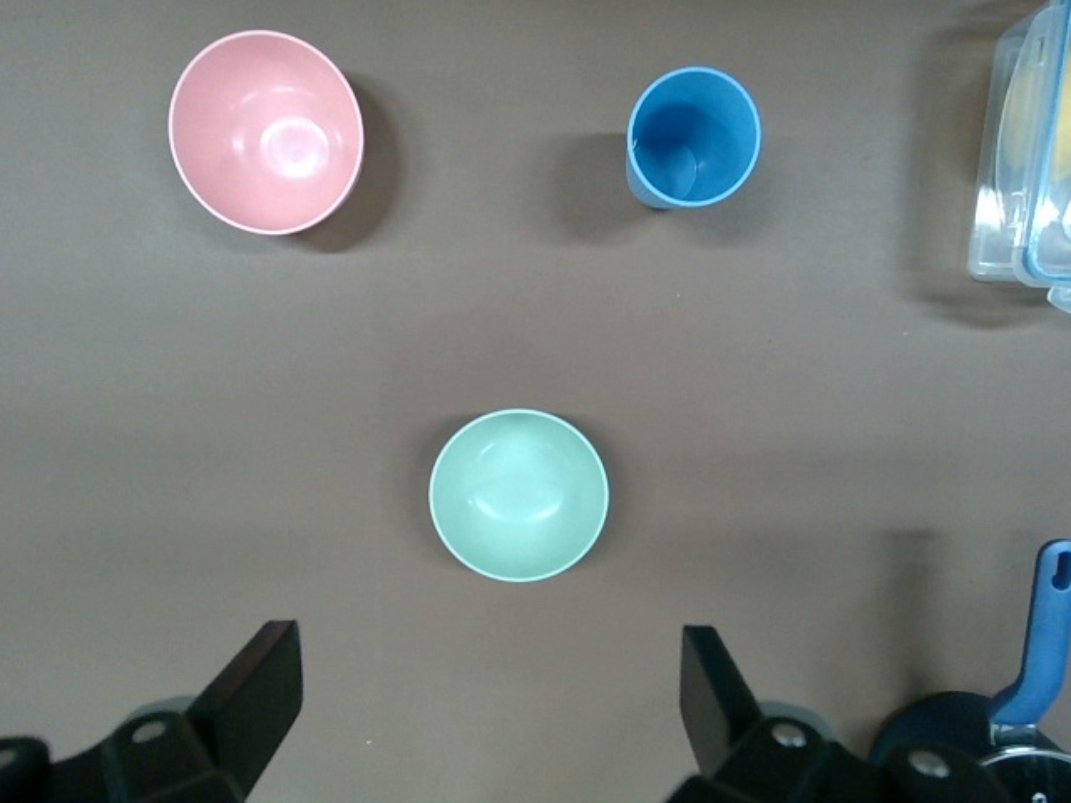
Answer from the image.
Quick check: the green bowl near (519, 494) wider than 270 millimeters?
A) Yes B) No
B) No
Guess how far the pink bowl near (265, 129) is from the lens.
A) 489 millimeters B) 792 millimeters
A) 489 millimeters
